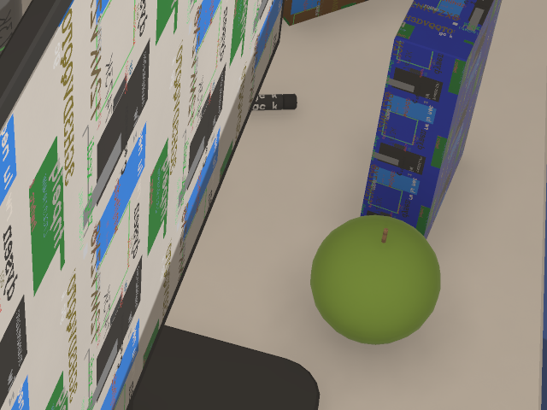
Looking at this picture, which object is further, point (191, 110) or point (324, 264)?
point (324, 264)

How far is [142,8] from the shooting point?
22.68 inches

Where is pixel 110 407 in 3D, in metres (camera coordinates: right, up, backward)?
(-0.073, -0.092, -0.719)

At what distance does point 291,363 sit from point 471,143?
0.742ft

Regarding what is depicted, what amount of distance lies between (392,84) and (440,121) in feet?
0.114

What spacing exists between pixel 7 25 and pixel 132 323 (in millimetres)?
347

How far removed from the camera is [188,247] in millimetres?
816

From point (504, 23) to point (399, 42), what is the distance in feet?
0.941

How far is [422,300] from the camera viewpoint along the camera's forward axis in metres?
0.894

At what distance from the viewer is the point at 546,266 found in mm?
1904

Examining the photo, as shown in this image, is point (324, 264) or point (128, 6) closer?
point (128, 6)

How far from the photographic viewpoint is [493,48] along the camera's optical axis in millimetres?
1110

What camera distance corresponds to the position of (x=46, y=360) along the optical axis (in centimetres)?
57.2

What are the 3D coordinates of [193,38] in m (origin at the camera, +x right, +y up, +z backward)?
(-0.034, 0.072, -0.685)

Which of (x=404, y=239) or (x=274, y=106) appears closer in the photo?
(x=404, y=239)

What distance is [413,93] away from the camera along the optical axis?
88.3 centimetres

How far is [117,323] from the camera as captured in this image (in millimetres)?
684
